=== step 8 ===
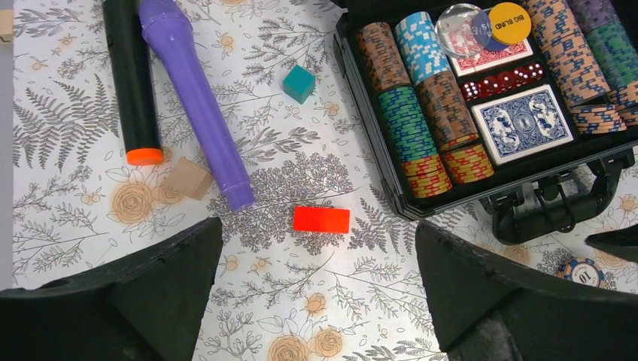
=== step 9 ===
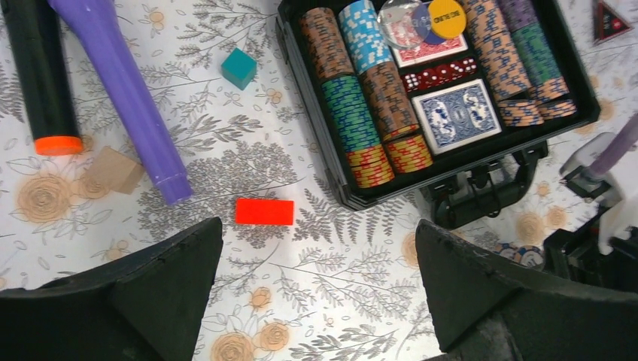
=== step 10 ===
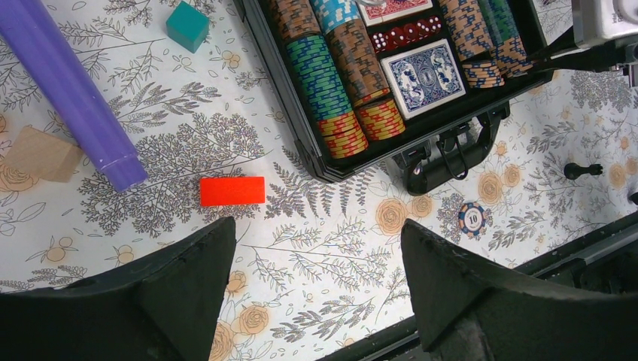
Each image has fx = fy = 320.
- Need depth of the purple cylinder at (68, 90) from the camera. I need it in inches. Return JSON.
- {"estimate_in": 9.1}
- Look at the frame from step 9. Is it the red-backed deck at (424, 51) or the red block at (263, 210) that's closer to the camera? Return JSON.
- {"estimate": "red block"}
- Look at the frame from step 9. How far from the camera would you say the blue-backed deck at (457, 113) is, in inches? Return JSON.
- {"estimate_in": 13.8}
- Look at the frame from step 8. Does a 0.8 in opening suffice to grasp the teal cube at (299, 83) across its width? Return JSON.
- {"estimate": false}
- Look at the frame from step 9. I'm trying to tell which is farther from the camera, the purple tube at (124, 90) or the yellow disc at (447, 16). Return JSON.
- {"estimate": "yellow disc"}
